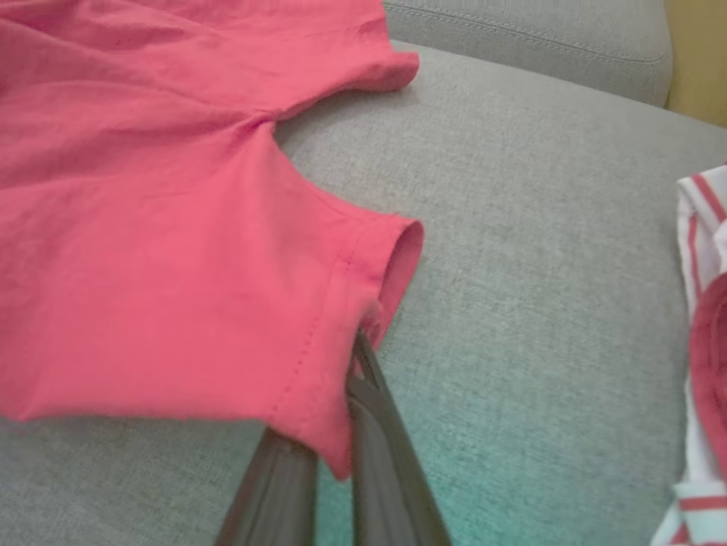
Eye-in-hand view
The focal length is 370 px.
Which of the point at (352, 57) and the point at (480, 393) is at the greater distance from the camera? the point at (352, 57)
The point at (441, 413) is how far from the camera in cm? 12 cm
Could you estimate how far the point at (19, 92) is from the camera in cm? 15 cm
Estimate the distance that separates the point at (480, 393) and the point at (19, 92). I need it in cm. 23 cm
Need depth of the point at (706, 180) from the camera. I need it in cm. 17 cm
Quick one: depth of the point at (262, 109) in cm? 18 cm
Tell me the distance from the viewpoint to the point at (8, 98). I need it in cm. 15 cm
